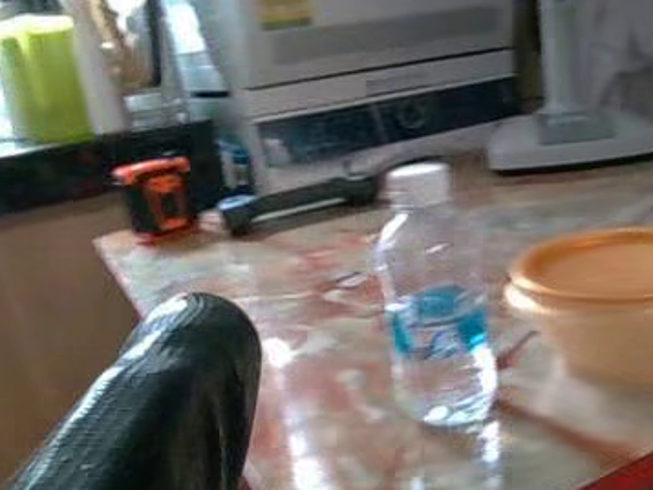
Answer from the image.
Please report the distance between the lens and the point at (485, 384). Report lengths in cm. Return JSON.
Answer:
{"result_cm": 39.3}
What's the distance to the point at (28, 139) from the camera position? Report lengths in cm. Return JSON.
Answer:
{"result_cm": 144.4}
Of the two, the point at (169, 172) and the point at (633, 218), which is closest to the camera? Return JSON.
Answer:
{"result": "point at (633, 218)"}
I'd like the distance from the camera to the point at (110, 395). Report lengths in cm. Return JSON.
Answer:
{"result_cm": 7.7}
Distance from the point at (633, 218) to the point at (169, 172)? Report lengths in cm. Return JSON.
Answer:
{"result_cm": 55.5}
farther from camera: the point at (414, 313) or the point at (322, 370)? Return JSON.
Answer:
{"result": "point at (322, 370)"}
